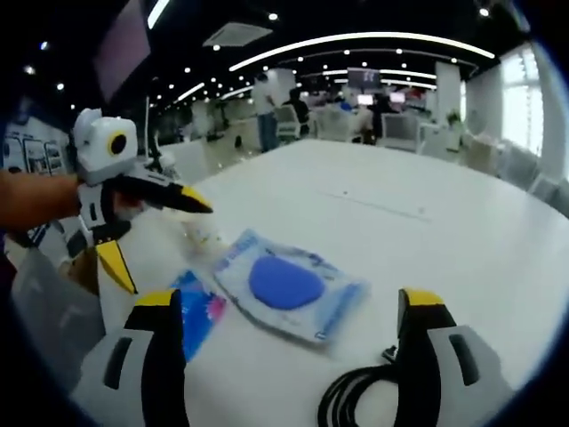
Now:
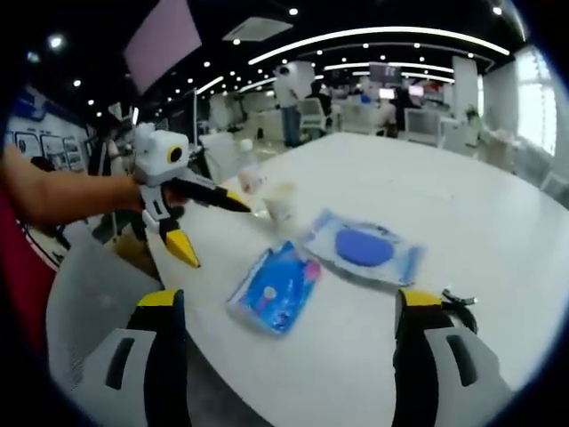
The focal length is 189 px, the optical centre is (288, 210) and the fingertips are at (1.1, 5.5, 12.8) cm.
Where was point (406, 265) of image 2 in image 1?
[332, 313]
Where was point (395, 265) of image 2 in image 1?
[315, 312]
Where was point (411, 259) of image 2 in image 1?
[342, 304]
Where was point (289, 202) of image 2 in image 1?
[202, 223]
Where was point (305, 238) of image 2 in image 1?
[218, 266]
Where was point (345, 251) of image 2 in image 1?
[257, 287]
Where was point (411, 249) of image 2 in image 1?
[347, 288]
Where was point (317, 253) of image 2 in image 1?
[226, 287]
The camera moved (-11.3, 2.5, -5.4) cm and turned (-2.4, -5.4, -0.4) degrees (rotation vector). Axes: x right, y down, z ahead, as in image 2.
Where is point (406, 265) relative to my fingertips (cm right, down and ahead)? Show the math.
In image 1: (332, 313)
Lens distortion: too large to triangulate
Estimated depth ≈ 24.4 cm
Right of the camera ≈ 18.4 cm
Down from the camera ≈ 8.6 cm
Offset = (right, down, depth) - fingertips = (18.4, 8.6, 24.4) - (1.1, 5.5, 12.8) = (17.3, 3.1, 11.6) cm
Between the fingers? no
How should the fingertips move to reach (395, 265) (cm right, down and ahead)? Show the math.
In image 1: (315, 312)
Lens distortion: too large to triangulate
Estimated depth ≈ 25.3 cm
Right of the camera ≈ 16.7 cm
Down from the camera ≈ 8.6 cm
Offset = (right, down, depth) - fingertips = (16.7, 8.6, 25.3) - (1.1, 5.5, 12.8) = (15.6, 3.1, 12.5) cm
Between the fingers? no
